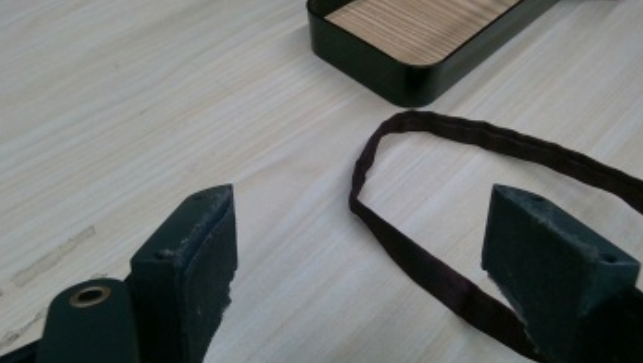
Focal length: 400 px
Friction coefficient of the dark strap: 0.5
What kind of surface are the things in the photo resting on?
They are resting on a pale surface with a wood-grain look.
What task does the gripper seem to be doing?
Reaching for a dark strap
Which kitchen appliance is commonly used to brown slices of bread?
A toaster
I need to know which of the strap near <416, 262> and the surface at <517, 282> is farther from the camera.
the strap near <416, 262>
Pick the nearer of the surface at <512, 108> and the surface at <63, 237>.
the surface at <63, 237>
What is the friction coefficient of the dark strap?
The friction coefficient of the dark strap is 0.5.
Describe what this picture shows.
Two dark gripper fingers are open over a pale wood-grain surface, with a looped dark fabric strap between and beyond them and part of a dark-rimmed tray at the top.
